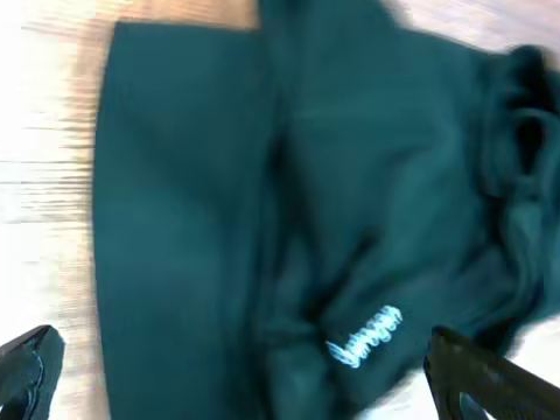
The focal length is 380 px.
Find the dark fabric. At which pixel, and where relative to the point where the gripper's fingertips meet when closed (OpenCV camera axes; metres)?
(340, 210), offset (0.037, -0.034, 0.084)

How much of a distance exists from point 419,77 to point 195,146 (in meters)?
0.108

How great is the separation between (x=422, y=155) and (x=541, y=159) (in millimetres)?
71

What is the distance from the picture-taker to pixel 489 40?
0.248 m

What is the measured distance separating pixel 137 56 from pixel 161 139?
31 mm

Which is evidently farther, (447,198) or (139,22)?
(447,198)

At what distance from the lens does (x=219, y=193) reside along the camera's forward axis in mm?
156

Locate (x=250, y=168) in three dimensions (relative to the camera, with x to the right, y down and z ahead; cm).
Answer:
(-1.3, -1.7, 15.6)

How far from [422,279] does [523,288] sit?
5.3cm

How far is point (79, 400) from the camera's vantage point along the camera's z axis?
0.496ft

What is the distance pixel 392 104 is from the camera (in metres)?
0.175

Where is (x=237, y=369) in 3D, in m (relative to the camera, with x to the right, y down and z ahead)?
(-0.020, 0.075, 0.178)

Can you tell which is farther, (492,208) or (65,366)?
(492,208)

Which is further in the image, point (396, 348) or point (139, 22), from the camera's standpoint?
point (396, 348)

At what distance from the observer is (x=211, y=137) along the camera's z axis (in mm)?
148

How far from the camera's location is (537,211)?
214 mm

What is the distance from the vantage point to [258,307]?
175 millimetres

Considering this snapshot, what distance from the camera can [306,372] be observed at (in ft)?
0.605
